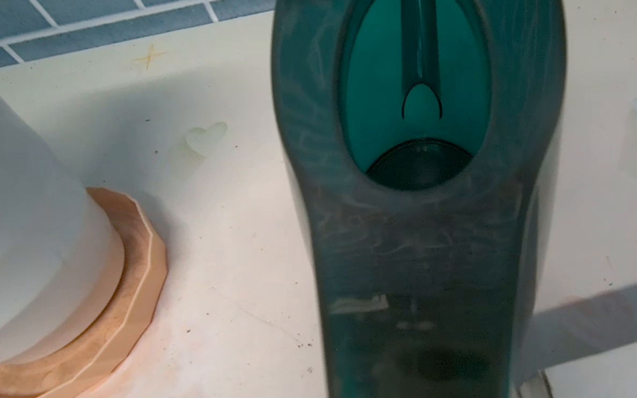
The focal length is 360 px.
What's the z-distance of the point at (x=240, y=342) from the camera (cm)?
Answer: 21.0
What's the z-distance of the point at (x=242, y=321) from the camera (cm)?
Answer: 21.7
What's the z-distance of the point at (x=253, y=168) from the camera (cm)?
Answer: 28.1
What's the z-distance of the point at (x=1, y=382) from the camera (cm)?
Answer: 24.1
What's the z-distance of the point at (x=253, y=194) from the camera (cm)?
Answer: 26.7
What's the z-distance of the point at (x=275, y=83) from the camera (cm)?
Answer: 7.3
